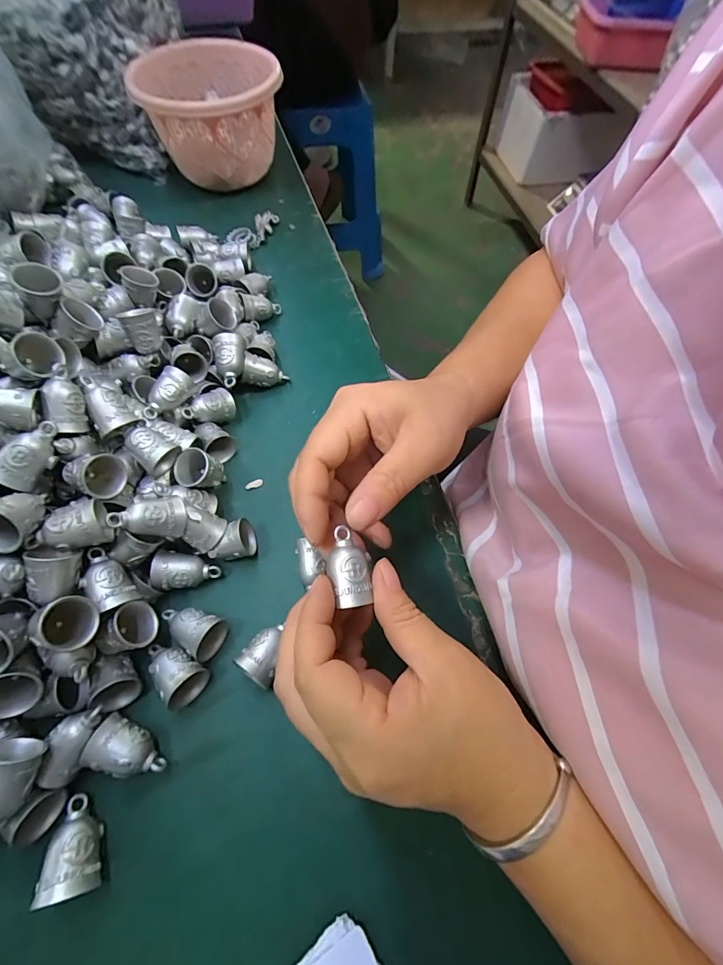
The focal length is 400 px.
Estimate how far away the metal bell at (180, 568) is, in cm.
25.0
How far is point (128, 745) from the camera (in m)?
0.195
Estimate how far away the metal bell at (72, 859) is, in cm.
18.8
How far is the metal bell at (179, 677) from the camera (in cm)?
22.3
